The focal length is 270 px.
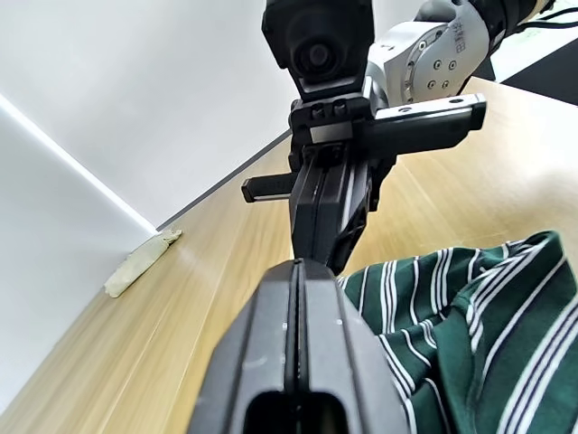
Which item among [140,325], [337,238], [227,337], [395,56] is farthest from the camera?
[140,325]

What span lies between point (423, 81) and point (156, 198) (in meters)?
0.896

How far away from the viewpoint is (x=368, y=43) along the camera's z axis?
0.132 metres

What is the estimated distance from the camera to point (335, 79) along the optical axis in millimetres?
146

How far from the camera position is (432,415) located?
0.132 metres

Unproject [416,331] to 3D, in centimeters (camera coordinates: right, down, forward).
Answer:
(7.2, 5.6, 16.0)

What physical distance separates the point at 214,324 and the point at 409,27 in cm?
33.2

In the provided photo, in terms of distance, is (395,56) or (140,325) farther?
(140,325)

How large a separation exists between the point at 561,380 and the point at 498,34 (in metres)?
0.228

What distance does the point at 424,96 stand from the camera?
0.203 meters

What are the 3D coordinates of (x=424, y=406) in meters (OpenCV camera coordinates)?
(0.065, 0.085, 0.136)

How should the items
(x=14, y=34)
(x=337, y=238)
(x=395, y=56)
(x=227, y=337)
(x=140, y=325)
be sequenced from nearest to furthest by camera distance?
(x=227, y=337) < (x=337, y=238) < (x=395, y=56) < (x=140, y=325) < (x=14, y=34)

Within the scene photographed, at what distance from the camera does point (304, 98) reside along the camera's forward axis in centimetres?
15.2

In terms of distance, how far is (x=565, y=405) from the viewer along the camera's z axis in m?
0.108

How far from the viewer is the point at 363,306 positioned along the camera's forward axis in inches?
7.88

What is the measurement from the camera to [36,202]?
740 mm

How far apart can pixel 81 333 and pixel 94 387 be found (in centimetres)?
27.2

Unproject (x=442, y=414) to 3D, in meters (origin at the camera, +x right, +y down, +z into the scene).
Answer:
(0.071, 0.085, 0.130)

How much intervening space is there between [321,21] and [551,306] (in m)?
0.174

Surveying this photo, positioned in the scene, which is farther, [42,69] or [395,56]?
[42,69]

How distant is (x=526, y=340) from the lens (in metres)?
0.130

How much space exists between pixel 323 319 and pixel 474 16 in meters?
0.241

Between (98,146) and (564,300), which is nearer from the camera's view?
(564,300)
